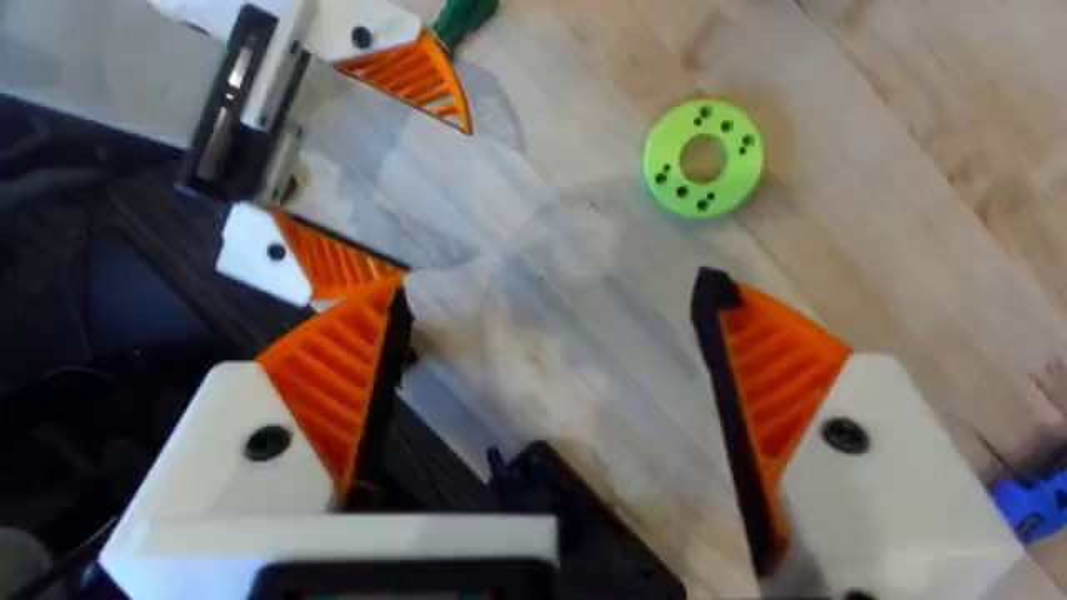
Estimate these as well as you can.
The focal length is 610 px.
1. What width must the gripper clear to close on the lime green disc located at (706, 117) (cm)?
Close to 9.0 cm.
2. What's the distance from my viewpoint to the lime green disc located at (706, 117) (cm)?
Around 47.3 cm.
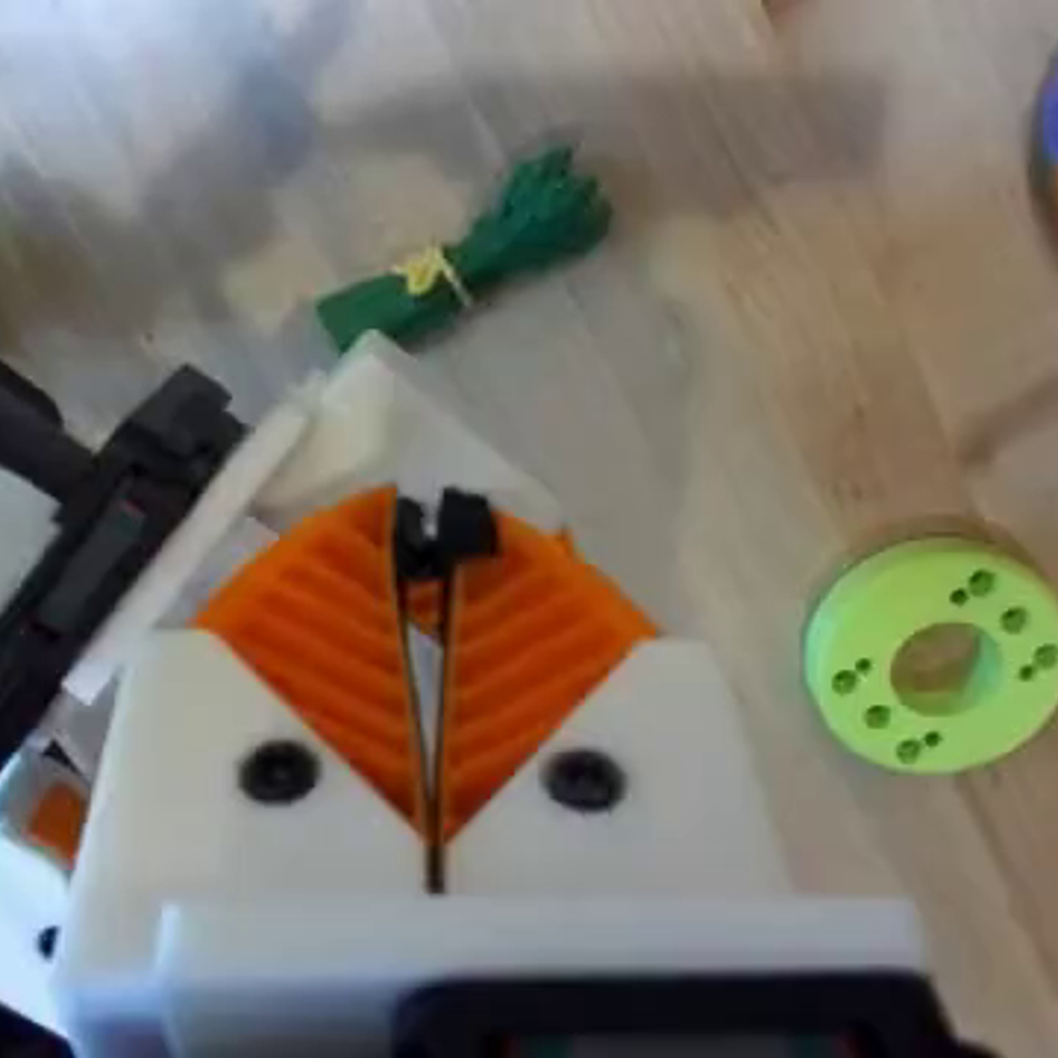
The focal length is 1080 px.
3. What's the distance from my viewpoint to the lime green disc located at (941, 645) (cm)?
Around 39.7 cm.
